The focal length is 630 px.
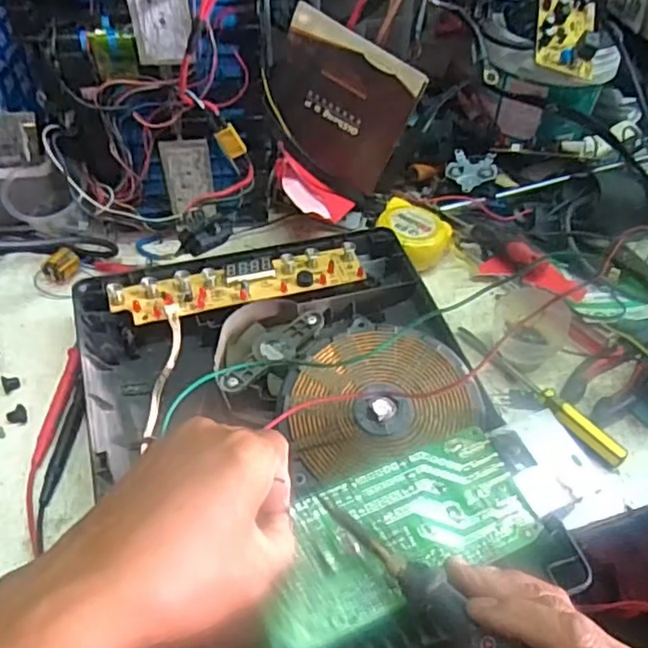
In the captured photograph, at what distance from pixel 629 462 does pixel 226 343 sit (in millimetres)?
321

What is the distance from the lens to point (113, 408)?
18.23 inches

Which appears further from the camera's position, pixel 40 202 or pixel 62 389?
pixel 40 202

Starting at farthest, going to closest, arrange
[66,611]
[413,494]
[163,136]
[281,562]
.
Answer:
[163,136] → [413,494] → [281,562] → [66,611]

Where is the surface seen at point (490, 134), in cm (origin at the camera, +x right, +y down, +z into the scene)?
(17.7, -20.1, 66.4)

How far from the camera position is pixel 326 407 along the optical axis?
0.44m

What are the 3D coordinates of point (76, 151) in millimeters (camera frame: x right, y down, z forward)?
(-198, -138, 532)

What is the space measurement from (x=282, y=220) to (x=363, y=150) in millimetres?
105

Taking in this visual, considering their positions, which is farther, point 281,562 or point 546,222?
point 546,222

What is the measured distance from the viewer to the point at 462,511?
366 mm

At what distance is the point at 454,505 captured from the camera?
0.37 m

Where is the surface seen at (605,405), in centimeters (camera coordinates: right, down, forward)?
(22.0, 6.4, 47.1)

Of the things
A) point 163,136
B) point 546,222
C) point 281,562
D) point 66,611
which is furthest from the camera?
point 546,222

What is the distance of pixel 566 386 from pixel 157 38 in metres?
0.40

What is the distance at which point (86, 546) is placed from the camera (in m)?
0.26

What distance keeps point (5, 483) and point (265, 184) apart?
336mm

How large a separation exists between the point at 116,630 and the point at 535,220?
50.8 centimetres

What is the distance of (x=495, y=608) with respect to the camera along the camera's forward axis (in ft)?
0.92

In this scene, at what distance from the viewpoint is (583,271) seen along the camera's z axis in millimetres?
578

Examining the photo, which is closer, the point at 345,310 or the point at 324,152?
the point at 345,310

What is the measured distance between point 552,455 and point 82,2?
459mm

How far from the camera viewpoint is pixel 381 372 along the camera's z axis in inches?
17.71

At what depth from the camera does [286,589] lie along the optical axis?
13.51 inches
